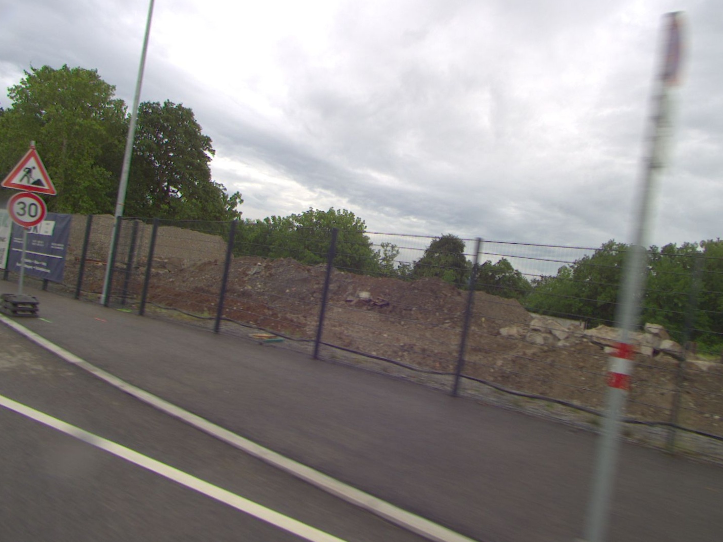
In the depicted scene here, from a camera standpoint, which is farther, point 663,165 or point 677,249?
point 677,249

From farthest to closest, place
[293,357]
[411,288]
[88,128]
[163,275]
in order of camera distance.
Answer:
1. [88,128]
2. [163,275]
3. [411,288]
4. [293,357]

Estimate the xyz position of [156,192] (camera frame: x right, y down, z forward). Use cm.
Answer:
(-2860, -1055, 7059)

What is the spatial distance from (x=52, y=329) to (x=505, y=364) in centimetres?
1407

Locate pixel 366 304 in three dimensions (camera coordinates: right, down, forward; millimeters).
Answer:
(238, 1564, 24408)

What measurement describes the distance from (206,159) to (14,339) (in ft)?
210

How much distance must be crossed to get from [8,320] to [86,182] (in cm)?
5710

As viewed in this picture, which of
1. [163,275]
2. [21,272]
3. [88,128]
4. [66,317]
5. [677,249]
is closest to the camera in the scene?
[66,317]

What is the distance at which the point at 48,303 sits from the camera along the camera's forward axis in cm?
1132

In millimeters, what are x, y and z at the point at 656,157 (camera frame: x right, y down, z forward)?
(1754, -653, 2984)

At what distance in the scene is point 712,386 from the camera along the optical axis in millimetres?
13399

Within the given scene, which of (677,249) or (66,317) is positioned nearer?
(66,317)

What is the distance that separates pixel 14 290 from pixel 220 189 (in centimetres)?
5971

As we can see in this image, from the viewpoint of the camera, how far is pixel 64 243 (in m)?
13.2

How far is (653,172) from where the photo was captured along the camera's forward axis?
3066mm

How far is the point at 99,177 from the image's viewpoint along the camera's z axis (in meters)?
59.5

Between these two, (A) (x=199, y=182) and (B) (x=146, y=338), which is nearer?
(B) (x=146, y=338)

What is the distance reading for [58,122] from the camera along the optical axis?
184ft

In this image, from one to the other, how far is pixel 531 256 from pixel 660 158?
3.26 m

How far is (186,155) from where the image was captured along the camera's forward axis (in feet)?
221

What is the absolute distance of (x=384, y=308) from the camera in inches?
942

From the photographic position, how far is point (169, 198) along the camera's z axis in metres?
67.4

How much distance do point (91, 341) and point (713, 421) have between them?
1388cm
